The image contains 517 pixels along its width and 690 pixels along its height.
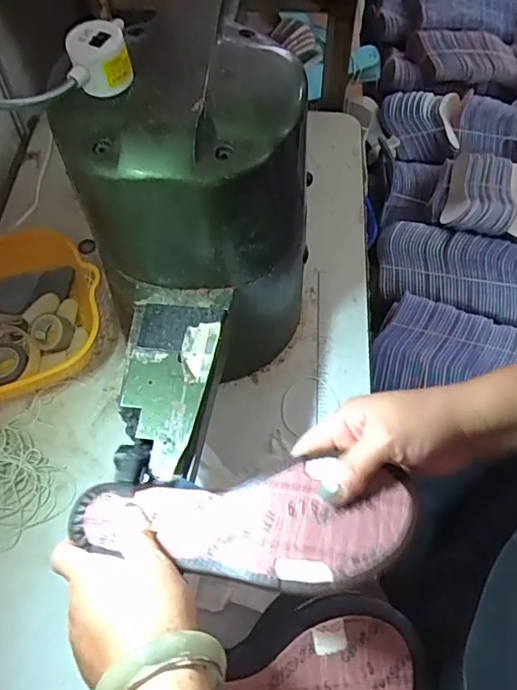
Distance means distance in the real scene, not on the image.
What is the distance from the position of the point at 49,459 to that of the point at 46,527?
0.072 meters

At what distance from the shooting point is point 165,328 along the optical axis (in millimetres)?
454

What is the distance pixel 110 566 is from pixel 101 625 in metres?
0.039

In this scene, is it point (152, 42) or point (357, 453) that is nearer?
point (357, 453)

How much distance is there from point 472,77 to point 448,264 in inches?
32.97

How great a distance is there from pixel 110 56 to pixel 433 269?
108.0 centimetres

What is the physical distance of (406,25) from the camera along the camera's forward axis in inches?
70.93

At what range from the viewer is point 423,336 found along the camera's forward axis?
1.166 metres

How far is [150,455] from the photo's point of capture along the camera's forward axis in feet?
1.325

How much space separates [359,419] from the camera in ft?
1.168

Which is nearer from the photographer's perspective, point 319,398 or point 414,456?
point 414,456

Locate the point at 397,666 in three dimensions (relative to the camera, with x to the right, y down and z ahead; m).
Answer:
(0.107, 0.248, 0.403)

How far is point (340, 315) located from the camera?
0.672 m

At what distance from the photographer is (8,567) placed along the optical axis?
54.2 cm

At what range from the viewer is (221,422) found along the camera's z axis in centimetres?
60.2

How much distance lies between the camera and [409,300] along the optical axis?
120.6 centimetres

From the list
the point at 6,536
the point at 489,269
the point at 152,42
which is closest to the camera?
the point at 152,42

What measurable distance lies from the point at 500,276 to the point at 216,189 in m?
1.083

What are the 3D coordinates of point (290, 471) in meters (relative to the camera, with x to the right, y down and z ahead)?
(0.022, 0.087, 0.360)

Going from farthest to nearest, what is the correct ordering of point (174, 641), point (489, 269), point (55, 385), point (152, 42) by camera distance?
1. point (489, 269)
2. point (55, 385)
3. point (152, 42)
4. point (174, 641)

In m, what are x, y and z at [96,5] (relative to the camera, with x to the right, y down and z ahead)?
(-0.231, -0.485, 0.745)

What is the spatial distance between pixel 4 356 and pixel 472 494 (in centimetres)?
54.2
